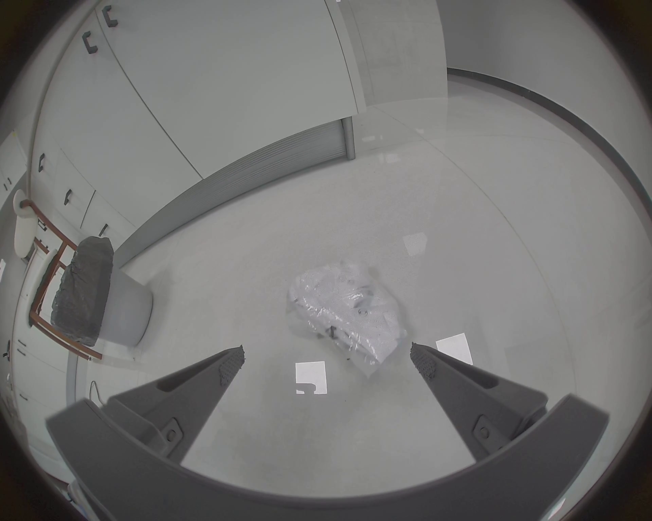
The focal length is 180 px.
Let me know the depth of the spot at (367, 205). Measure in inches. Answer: 11.6 inches
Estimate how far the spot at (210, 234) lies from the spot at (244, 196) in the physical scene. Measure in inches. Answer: 5.7 inches
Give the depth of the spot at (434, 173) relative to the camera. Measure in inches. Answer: 11.6 inches
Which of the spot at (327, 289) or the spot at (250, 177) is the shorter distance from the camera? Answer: the spot at (327, 289)
